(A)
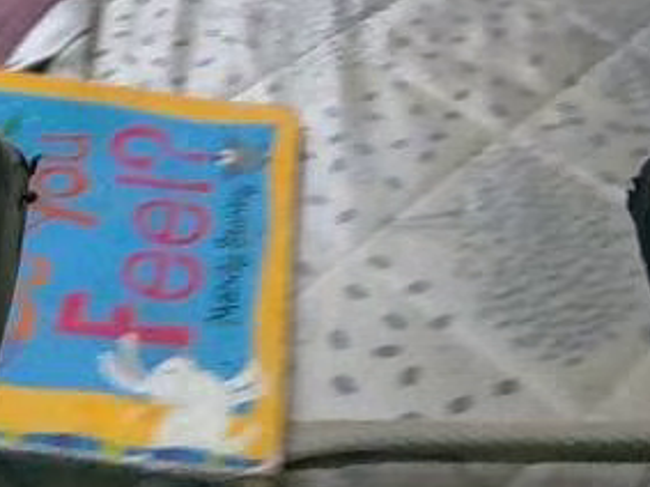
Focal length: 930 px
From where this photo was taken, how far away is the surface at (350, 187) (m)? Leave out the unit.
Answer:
0.38
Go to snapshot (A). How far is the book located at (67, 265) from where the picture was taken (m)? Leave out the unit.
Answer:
0.32
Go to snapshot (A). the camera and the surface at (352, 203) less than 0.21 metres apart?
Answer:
no
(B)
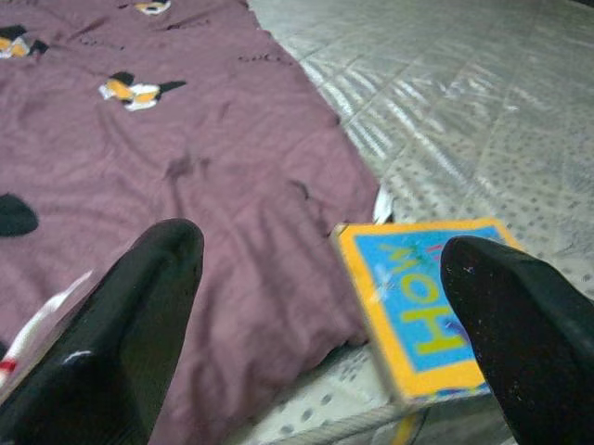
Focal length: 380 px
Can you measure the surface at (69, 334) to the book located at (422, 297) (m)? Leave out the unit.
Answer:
0.29
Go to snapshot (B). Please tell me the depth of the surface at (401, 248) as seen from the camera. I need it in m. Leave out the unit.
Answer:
0.35
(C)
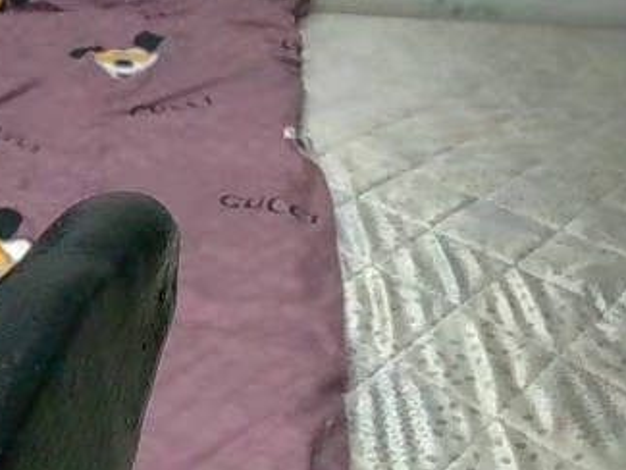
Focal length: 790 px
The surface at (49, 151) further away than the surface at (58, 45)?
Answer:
no
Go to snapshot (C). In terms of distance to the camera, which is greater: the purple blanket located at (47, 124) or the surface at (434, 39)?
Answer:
surface at (434, 39)
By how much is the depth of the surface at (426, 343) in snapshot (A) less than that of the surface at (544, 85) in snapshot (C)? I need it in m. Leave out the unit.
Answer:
0.83
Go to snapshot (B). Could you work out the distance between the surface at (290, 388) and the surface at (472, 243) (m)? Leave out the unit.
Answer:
0.21
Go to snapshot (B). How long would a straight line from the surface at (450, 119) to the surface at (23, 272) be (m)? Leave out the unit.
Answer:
0.57
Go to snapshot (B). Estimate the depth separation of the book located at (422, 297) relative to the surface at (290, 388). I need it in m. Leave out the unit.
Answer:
0.05
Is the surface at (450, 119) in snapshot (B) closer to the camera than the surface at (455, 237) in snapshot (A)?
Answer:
no
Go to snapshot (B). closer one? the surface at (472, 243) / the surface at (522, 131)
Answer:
surface at (472, 243)
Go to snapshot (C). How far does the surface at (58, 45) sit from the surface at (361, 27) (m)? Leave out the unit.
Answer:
0.51
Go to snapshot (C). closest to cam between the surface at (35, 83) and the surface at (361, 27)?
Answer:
surface at (35, 83)
